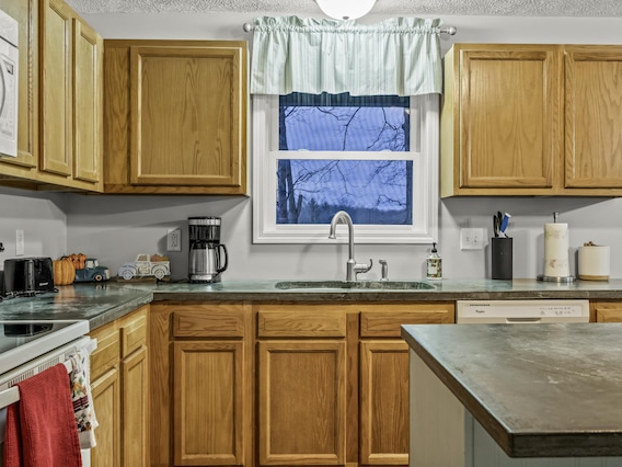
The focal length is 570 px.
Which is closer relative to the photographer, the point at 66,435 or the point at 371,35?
the point at 66,435

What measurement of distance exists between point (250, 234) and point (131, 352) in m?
1.14

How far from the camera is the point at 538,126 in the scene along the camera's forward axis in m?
3.00

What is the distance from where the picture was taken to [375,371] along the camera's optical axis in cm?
264

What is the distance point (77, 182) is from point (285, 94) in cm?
125

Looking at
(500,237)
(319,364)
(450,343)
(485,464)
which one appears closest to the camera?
(485,464)

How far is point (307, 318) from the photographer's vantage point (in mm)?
2633

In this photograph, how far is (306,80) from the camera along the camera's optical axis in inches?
126

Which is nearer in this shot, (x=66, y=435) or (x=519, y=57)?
(x=66, y=435)

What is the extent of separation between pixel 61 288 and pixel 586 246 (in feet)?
9.11

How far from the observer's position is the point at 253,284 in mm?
2993

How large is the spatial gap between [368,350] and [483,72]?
61.2 inches

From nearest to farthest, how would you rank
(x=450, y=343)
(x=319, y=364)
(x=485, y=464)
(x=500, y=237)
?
(x=485, y=464), (x=450, y=343), (x=319, y=364), (x=500, y=237)

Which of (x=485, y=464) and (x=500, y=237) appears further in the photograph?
(x=500, y=237)

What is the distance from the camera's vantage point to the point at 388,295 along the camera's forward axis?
2.65m

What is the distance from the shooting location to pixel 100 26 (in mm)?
3264

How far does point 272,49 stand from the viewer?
3178 millimetres

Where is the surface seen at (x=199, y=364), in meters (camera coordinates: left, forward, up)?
(0.51, 2.63, -0.60)

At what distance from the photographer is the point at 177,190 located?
2.96 m

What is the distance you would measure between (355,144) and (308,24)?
0.72m

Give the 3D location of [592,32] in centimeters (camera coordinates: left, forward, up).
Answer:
(-164, 334, 117)

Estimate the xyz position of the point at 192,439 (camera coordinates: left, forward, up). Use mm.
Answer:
(543, 2624, -937)

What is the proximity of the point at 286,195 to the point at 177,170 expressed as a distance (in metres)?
0.69
